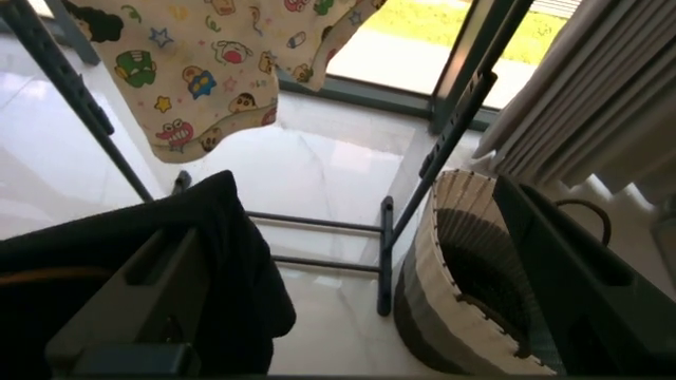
> what is distance of the spot at (390, 197) to the camera
Answer in inches.
49.5 inches
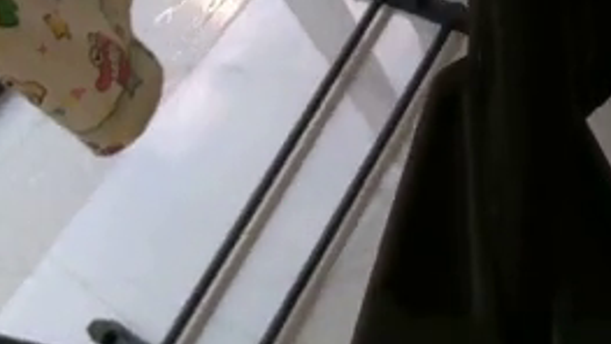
> what is distance of the spot at (389, 36) to the camera
Answer in inches.
52.5 inches
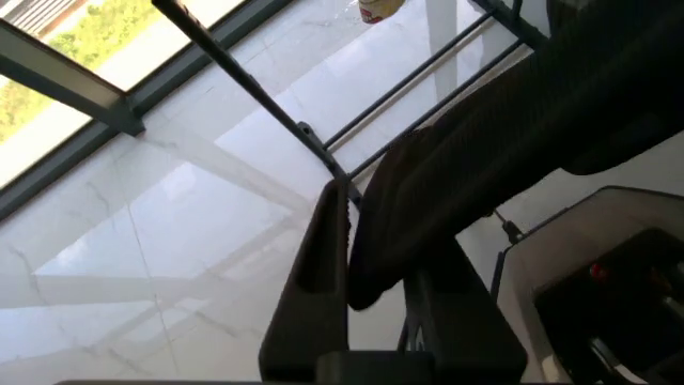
> what is distance of the spot at (390, 136) to the camera
Answer in inches.
35.0 inches
